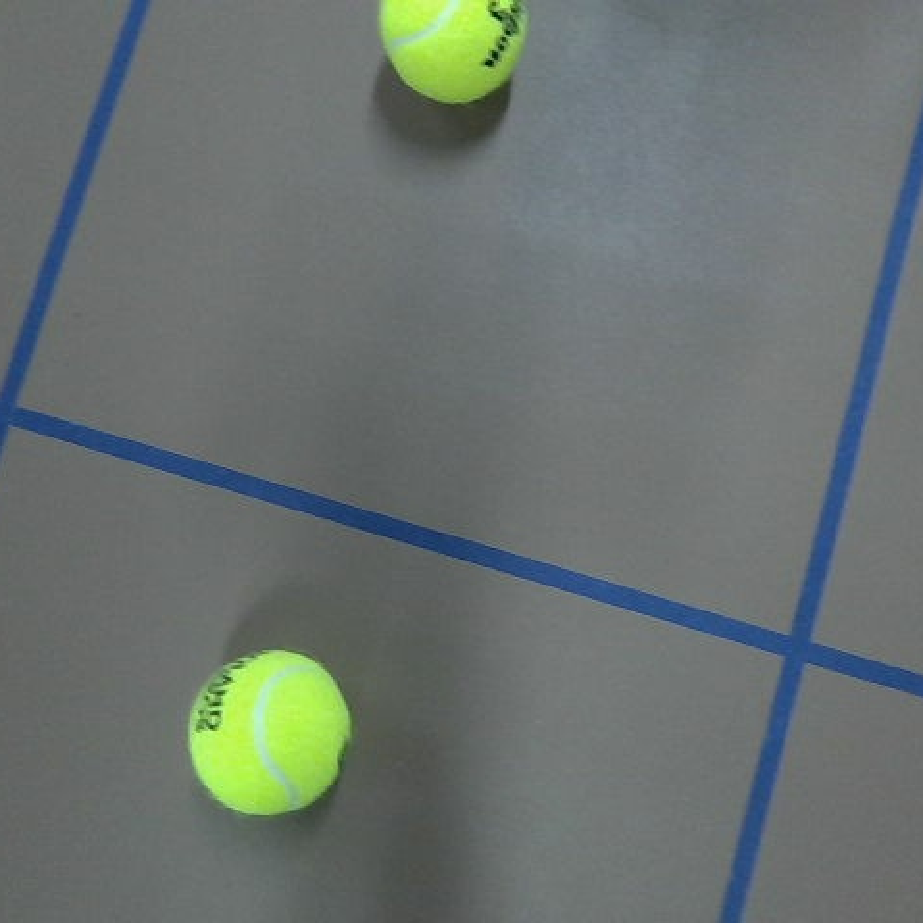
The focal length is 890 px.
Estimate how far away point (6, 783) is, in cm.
42.6
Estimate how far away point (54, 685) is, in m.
0.429
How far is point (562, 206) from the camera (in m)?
0.441
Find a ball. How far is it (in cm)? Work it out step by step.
Pixel: (270, 716)
Edge pixels: (270, 650), (270, 814)
Span in pixels = 814 − 650 = 164 px
Actual span ≈ 6.6 cm
Distance = focal length × actual span / span in pixels = 890 × 6.6 / 164 = 35.8 cm
